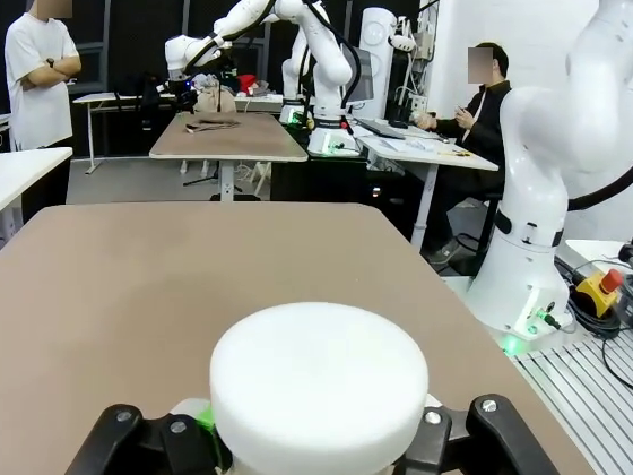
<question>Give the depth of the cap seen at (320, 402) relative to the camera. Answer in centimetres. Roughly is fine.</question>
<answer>8 centimetres.</answer>
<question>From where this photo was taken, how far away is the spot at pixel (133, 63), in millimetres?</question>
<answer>3632 millimetres.</answer>
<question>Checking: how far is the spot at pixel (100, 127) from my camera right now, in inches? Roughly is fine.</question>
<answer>155 inches.</answer>
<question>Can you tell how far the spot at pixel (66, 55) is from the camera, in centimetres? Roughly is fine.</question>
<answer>180 centimetres.</answer>
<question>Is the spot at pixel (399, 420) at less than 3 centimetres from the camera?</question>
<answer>No.</answer>
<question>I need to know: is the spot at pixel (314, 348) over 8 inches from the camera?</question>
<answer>No.</answer>
